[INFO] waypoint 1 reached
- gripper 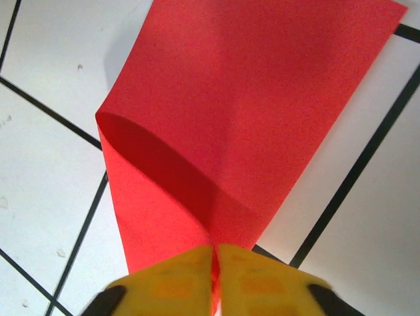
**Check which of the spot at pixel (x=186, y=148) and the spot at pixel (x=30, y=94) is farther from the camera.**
spot at pixel (x=30, y=94)

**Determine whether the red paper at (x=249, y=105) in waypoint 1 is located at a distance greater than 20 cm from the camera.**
No.

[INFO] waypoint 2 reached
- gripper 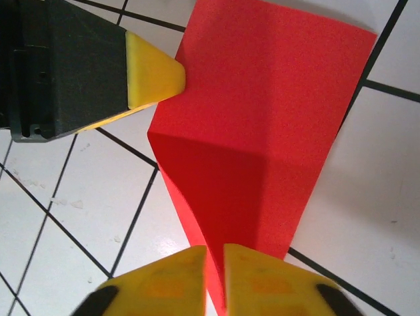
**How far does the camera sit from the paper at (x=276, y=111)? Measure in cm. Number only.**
14.7

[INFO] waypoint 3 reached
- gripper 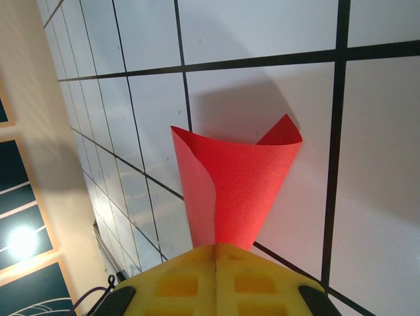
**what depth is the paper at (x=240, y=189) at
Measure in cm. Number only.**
11.8

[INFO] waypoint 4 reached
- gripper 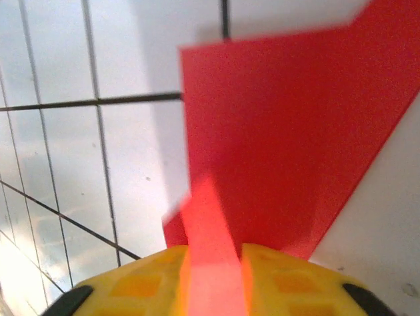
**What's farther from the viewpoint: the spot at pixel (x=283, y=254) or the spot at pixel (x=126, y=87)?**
spot at pixel (x=126, y=87)

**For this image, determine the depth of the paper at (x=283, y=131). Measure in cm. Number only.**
8.5

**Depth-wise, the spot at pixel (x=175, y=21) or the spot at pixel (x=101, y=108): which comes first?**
spot at pixel (x=175, y=21)

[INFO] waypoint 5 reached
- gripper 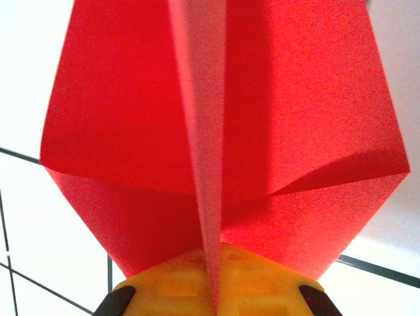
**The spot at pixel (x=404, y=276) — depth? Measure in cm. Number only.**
9.6

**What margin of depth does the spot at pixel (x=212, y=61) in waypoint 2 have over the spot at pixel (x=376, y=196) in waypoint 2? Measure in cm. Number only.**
2.8

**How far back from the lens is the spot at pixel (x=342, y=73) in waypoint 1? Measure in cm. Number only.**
10.0

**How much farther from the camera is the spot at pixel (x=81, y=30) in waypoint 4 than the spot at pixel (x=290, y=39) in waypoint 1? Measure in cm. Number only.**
5.7

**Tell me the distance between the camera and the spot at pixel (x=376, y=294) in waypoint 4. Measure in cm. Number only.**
8.1

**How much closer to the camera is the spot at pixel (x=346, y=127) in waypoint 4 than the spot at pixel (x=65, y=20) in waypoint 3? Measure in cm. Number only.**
29.5

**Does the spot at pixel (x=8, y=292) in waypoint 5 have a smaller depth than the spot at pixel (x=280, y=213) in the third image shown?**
No.

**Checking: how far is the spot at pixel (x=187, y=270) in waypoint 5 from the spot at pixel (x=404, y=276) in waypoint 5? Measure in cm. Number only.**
8.2

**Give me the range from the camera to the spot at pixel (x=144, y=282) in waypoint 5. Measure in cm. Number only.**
6.6

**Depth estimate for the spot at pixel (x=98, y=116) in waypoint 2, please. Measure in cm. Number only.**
11.8

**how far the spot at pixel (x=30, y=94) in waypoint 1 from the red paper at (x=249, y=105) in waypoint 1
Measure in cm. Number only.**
13.0

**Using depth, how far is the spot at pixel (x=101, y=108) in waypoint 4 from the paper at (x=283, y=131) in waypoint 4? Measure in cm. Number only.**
12.2

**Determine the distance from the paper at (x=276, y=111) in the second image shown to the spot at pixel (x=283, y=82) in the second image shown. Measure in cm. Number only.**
1.7

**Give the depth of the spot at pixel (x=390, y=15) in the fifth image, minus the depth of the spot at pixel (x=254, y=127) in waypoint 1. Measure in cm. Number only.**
-3.1

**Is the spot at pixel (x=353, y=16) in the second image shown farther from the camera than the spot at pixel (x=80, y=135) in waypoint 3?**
No.

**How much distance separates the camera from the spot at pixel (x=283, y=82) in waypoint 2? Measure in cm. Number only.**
14.7

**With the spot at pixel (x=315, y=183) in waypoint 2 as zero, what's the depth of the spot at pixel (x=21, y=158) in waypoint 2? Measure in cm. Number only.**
14.0

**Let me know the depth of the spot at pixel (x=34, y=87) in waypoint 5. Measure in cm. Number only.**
14.6

